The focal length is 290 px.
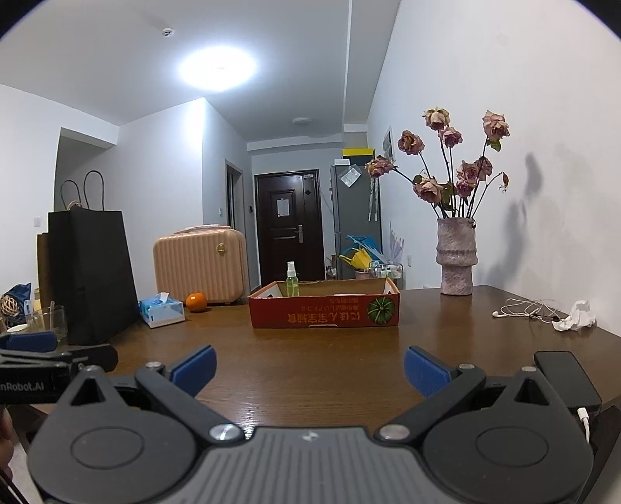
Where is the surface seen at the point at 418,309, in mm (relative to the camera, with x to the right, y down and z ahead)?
(276, 81, 708)

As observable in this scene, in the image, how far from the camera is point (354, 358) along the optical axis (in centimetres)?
45.7

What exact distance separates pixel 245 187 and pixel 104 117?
2.666 m

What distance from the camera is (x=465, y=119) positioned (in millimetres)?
948

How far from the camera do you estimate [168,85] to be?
2.323m

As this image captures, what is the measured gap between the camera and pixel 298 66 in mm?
2400

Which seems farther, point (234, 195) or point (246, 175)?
point (246, 175)

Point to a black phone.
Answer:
[566, 379]

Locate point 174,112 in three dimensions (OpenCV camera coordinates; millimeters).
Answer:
(-1677, -2043, 2826)

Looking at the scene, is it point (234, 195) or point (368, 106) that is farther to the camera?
point (234, 195)

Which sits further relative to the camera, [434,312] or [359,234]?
[359,234]

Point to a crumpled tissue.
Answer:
[578,315]

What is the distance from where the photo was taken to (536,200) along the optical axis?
61.1cm

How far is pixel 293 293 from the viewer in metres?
0.801

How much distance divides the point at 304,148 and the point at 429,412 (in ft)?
17.843

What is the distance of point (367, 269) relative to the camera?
9.367 ft

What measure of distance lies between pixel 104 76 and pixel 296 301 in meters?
3.059

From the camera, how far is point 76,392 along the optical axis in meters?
0.063

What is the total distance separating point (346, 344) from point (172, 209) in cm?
310.7
